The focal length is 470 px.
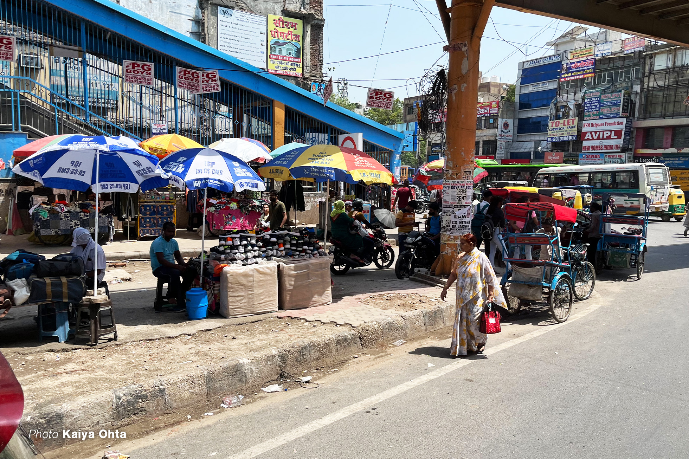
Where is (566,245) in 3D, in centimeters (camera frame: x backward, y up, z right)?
(-968, -32, 458)

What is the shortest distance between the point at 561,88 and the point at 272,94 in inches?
1460

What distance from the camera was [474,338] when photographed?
570 centimetres

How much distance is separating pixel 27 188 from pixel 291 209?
769 cm

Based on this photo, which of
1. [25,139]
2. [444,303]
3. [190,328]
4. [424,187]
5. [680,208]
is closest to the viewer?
[190,328]

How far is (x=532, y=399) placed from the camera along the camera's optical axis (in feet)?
14.6

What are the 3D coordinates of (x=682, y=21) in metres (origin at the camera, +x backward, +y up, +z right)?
(-13.48, 5.98, 9.71)

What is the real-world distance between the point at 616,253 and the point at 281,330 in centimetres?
793

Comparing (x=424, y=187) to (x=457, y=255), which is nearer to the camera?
(x=457, y=255)

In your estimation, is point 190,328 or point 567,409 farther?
point 190,328

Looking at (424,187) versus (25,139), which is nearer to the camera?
(25,139)

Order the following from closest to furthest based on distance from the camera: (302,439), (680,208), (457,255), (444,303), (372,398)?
(302,439), (372,398), (444,303), (457,255), (680,208)

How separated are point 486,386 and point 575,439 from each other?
1141mm

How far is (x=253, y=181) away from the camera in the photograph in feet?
22.9

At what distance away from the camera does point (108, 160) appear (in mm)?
6328

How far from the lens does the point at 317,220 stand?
59.5ft

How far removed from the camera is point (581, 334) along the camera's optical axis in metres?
6.55

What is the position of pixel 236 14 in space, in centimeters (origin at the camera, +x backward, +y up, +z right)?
(-3075, 1408, -706)

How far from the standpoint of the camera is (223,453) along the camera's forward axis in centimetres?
365

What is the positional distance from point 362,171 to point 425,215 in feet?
62.6

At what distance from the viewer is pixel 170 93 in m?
18.7

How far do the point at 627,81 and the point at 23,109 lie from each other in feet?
137

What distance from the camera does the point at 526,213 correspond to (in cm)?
866
